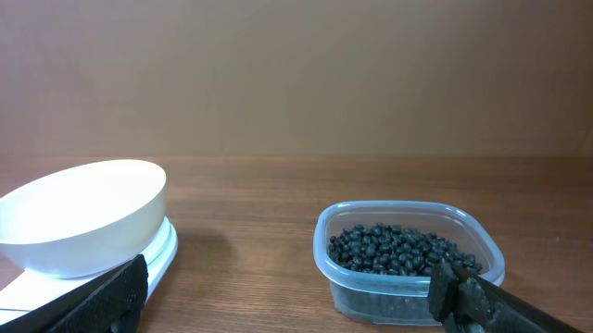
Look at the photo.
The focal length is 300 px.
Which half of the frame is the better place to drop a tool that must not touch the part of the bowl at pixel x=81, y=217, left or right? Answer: right
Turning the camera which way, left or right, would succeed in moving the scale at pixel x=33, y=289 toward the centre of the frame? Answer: left
